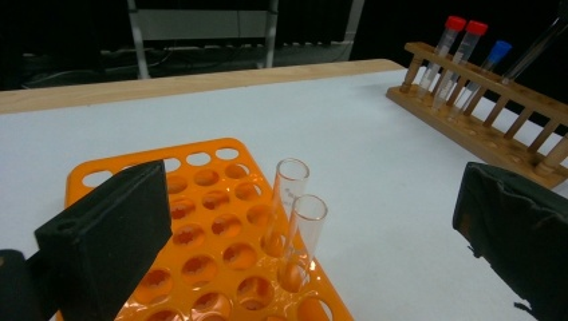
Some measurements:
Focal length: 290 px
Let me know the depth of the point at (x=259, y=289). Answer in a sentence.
The camera is 6.0in from the point at (x=259, y=289).
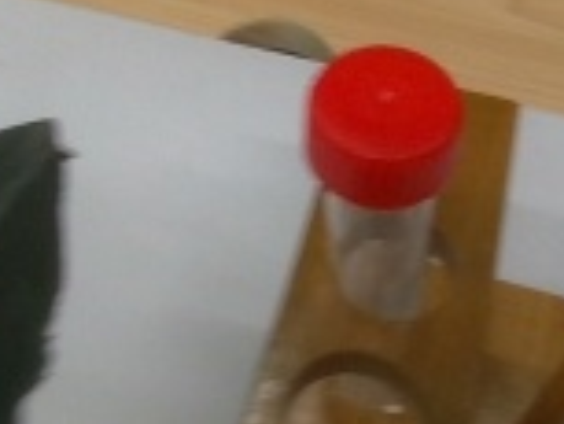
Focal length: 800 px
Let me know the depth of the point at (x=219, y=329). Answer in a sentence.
The camera is 9.1in from the point at (x=219, y=329).
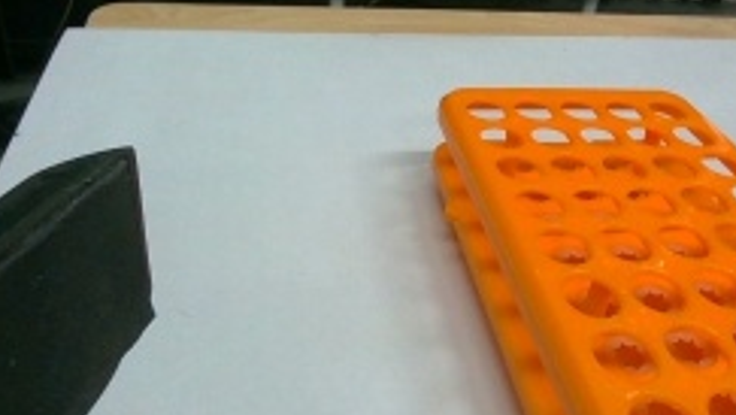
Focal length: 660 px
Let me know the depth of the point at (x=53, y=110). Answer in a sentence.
The camera is 13.6in from the point at (x=53, y=110).
